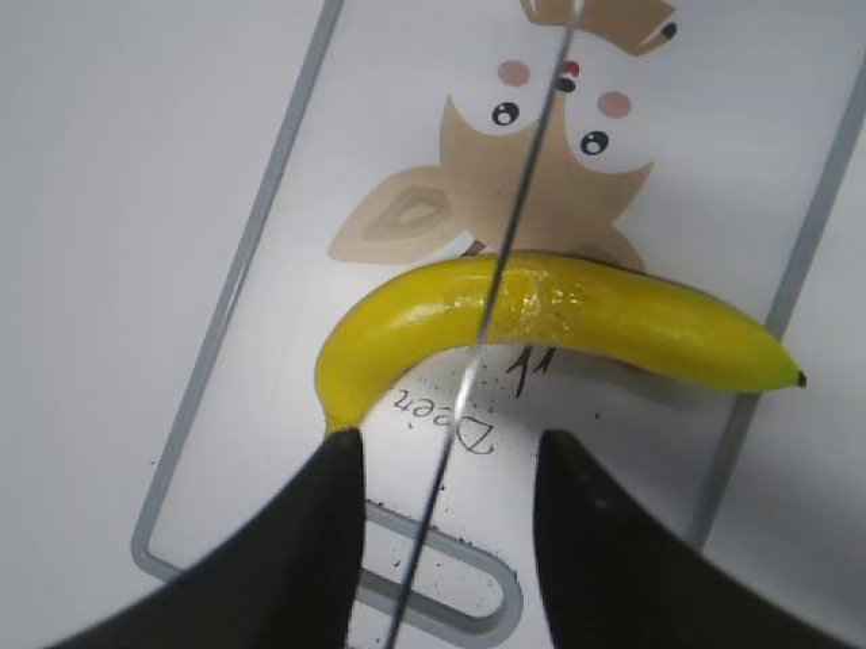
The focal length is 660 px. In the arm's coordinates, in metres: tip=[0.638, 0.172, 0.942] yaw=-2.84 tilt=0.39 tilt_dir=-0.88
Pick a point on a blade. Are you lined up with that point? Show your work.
Blade: at (470, 372)
Spot straight below the gripper: (502, 372)
Error right in the picture ≈ -0.015 m
Error up in the picture ≈ -0.001 m
Picture right, in the arm's axes = (cos(yaw), sin(yaw)) = (cos(-2.84), sin(-2.84)) = (-0.955, -0.297)
Picture up, in the arm's axes = (-sin(yaw), cos(yaw)) = (0.297, -0.955)
Move = error right × picture right + error up × picture up = -0.015 × (-0.955, -0.297) + (-0.001) × (0.297, -0.955) = (0.014, 0.005) m
Target = tip + move = (0.638, 0.172) + (0.014, 0.005) = (0.652, 0.177) m
Length of the move = √(0.014² + 0.005²) = 0.015 m
Lined up (within 0.02 m)? 0.015 < 0.02, so yes
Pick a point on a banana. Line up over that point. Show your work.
Banana: at (671, 330)
Spot straight below the gripper: (502, 372)
Error right in the picture ≈ 0.064 m
Error up in the picture ≈ 0.021 m
Picture right, in the arm's axes = (cos(yaw), sin(yaw)) = (cos(-2.84), sin(-2.84)) = (-0.955, -0.297)
Picture up, in the arm's axes = (-sin(yaw), cos(yaw)) = (0.297, -0.955)
Move = error right × picture right + error up × picture up = 0.064 × (-0.955, -0.297) + 0.021 × (0.297, -0.955) = (-0.055, -0.039) m
Target = tip + move = (0.638, 0.172) + (-0.055, -0.039) = (0.583, 0.133) m
Length of the move = √((-0.055)² + (-0.039)²) = 0.067 m
Lined up before the move (within 0.02 m)? 0.067 ≥ 0.02, so no
